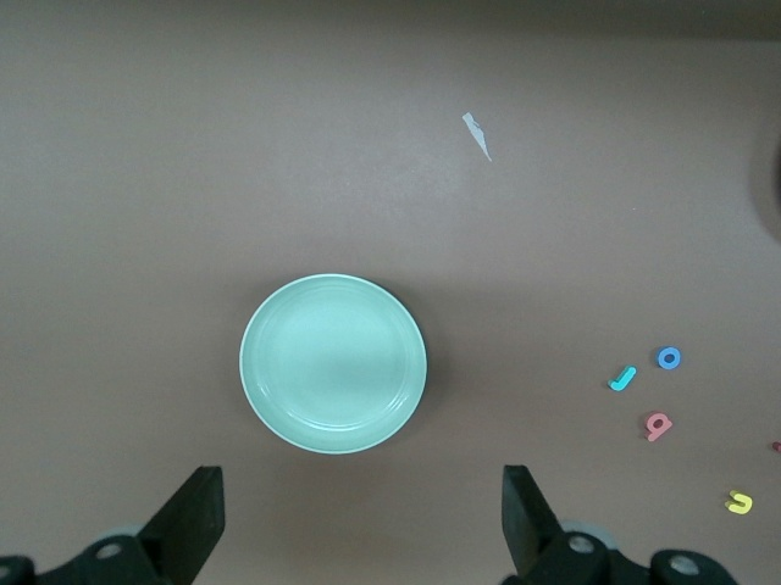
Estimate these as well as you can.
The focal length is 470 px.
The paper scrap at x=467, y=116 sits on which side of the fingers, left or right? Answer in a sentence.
In this image, the paper scrap at x=467, y=116 sits on the gripper's right.
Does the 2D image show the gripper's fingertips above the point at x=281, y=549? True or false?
True.
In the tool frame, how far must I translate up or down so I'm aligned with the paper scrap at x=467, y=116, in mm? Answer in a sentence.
The up/down offset of the paper scrap at x=467, y=116 from the tool axis, in the gripper's own frame, is 219 millimeters up.
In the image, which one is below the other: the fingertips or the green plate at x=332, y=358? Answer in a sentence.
The fingertips appear below the green plate at x=332, y=358 in the image.
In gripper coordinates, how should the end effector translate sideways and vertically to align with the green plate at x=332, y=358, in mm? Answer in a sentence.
The sideways and vertical offset from the gripper's axis to the green plate at x=332, y=358 is 58 millimeters left and 36 millimeters down.
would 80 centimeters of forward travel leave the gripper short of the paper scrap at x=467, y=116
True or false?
false
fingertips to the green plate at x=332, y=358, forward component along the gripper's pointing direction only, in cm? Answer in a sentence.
Moving straight along its axis, the tool tip reaches the level of the green plate at x=332, y=358 after 35.3 centimeters.
